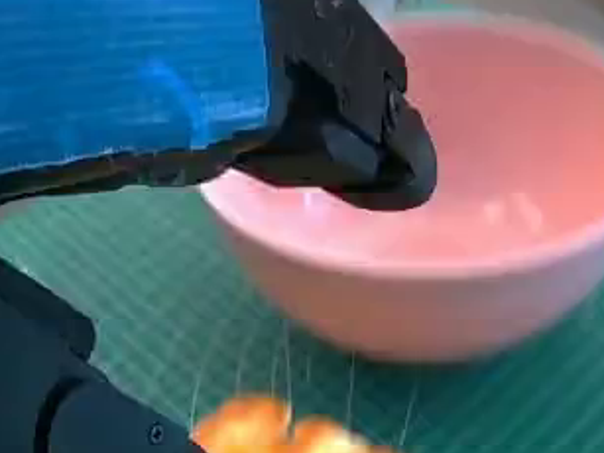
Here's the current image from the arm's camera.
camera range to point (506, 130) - 40 cm
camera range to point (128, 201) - 46 cm
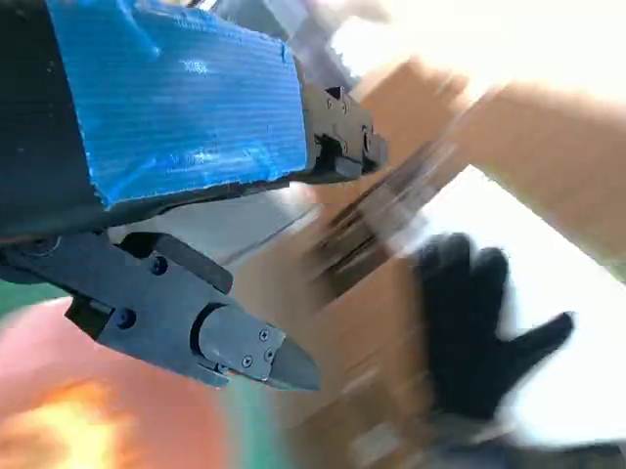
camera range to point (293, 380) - 10 cm
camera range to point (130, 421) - 29 cm
